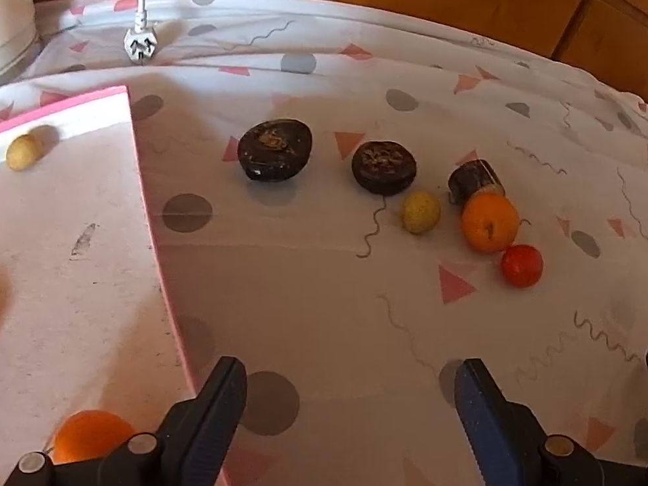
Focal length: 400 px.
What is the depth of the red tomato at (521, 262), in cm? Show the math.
Actual size ≈ 2.9 cm
Endpoints: (521, 243), (521, 289)
Size in the image = 289 - 243 = 46 px
Depth = focal length × actual size / size in the image = 400 × 2.9 / 46 = 25.2 cm
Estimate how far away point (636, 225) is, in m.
0.335
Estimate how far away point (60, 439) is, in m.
0.110
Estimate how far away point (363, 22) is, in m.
0.402
